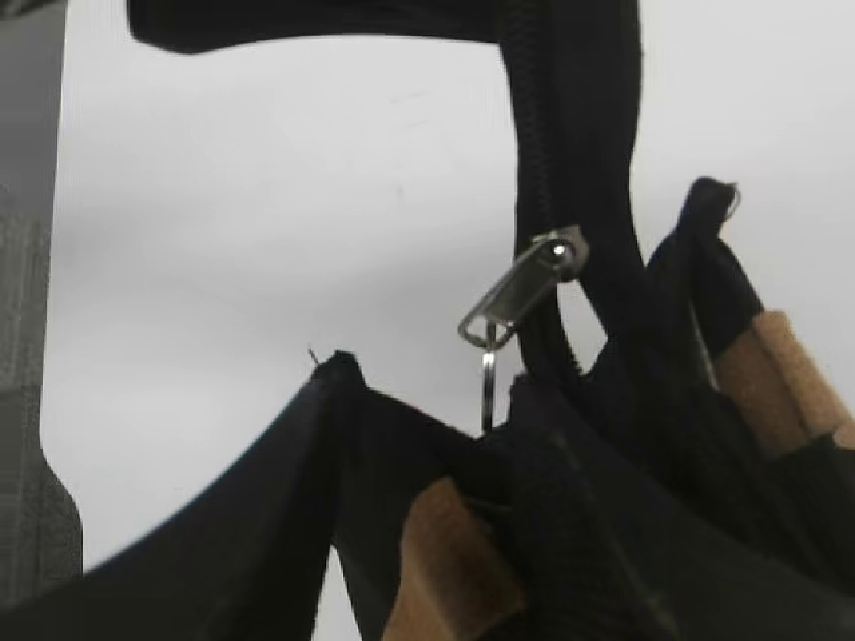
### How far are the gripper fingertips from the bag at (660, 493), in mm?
49 mm

